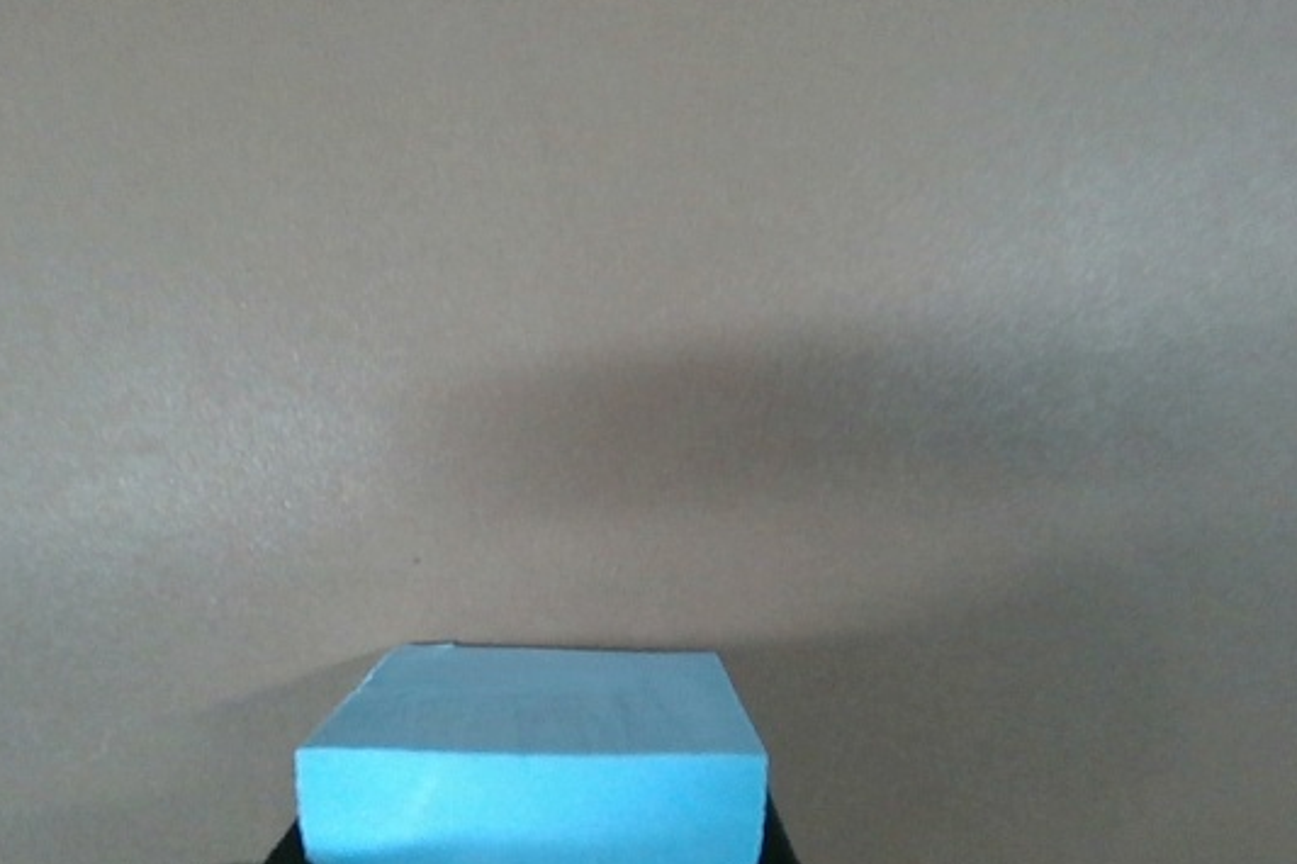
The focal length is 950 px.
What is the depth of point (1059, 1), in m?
0.178
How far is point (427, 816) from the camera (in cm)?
12.5
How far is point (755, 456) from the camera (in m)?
0.181
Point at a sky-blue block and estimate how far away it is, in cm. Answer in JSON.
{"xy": [531, 818], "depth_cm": 12.6}
